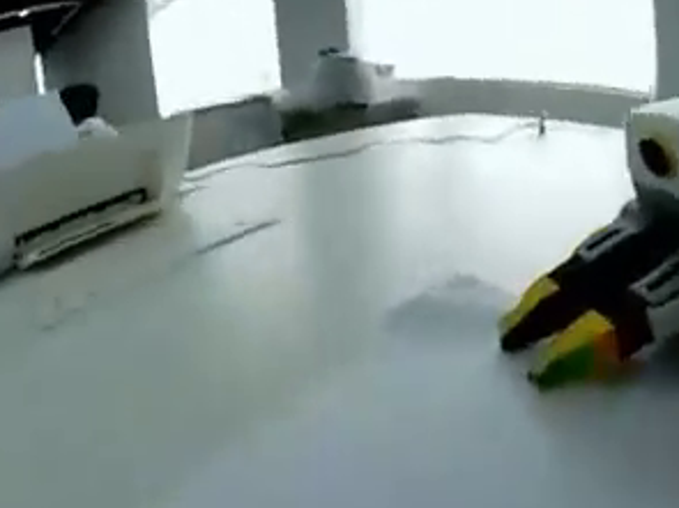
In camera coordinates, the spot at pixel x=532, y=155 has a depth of 89.6 centimeters.
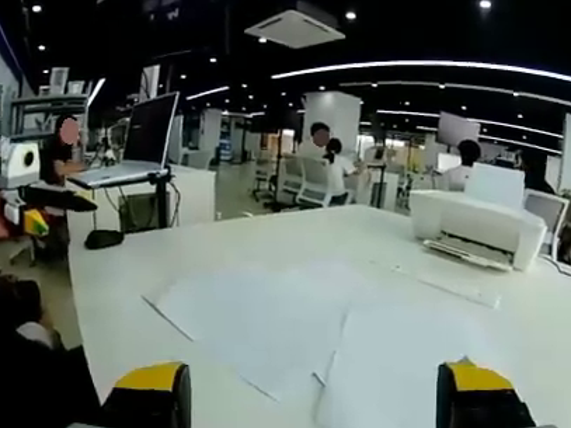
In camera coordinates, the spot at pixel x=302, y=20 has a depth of 273.7 centimeters.
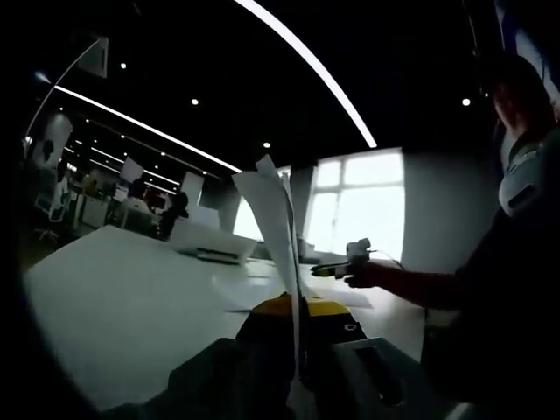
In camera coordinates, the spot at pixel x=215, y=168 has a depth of 535.6 centimeters.
